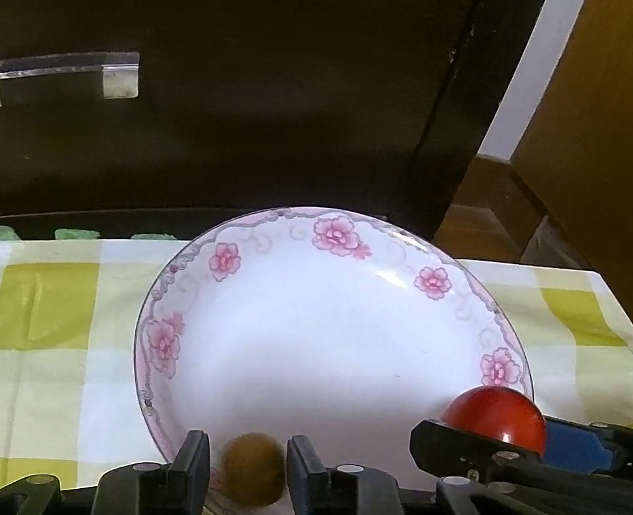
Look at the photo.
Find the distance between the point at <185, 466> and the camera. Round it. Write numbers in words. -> Eleven centimetres.
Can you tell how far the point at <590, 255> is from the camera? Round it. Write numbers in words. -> Seventy-three centimetres.
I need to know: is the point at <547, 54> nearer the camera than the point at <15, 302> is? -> No.
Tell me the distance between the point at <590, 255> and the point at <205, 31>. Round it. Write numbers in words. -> Seventy-two centimetres.
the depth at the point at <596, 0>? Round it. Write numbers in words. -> Sixty-six centimetres.
